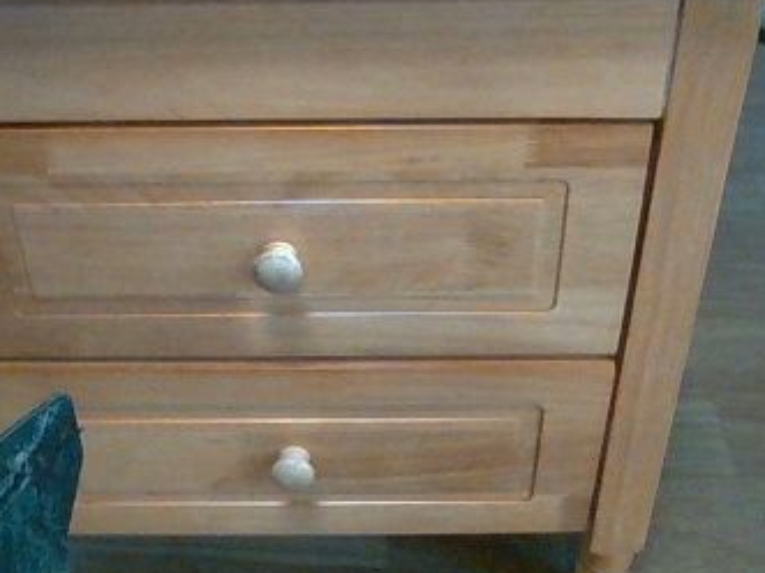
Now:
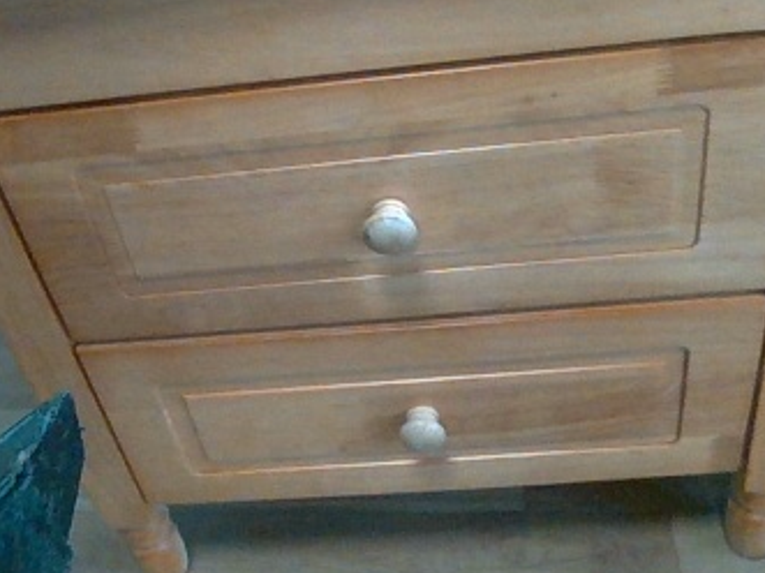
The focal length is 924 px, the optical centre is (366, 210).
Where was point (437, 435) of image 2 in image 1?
[307, 475]
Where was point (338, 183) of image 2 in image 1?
[234, 222]
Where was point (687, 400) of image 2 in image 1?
[541, 458]
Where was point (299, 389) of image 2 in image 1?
[178, 421]
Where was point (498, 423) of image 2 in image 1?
[365, 469]
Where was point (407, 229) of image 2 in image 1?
[294, 269]
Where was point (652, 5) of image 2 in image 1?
[523, 87]
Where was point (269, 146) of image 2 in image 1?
[173, 181]
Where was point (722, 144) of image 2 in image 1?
[578, 217]
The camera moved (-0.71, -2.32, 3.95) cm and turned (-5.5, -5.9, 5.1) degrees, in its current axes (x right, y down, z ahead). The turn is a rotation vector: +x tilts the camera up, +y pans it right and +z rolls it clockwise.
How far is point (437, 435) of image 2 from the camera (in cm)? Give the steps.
In image 1: (307, 475)
Lens distortion: small
With the camera's turn undone = (307, 475) rotated by (5.5, 5.9, -5.1) degrees = (422, 381)
Shift in y = 381 - 435 = -54 px
Pixels from centre = 381 - 210 = 171 px
Depth = (focal length * move down - pixels from centre * move ahead) / shift = (924 * (-2.32) - 171 * 3.95) / (-54) = (-2143.68 - 675.45) / (-54) = -2819.13 / (-54) = 52.2 cm
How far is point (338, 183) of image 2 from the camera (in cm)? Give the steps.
In image 1: (234, 222)
Lens distortion: small
With the camera's turn undone = (234, 222) rotated by (5.5, 5.9, -5.1) degrees = (327, 141)
Shift in y = 141 - 183 = -42 px
Pixels from centre = 141 - 210 = -69 px
Depth = (focal length * move down - pixels from centre * move ahead) / shift = (924 * (-2.32) - (-69) * 3.95) / (-42) = (-2143.68 - (-272.55)) / (-42) = -1871.13 / (-42) = 44.6 cm
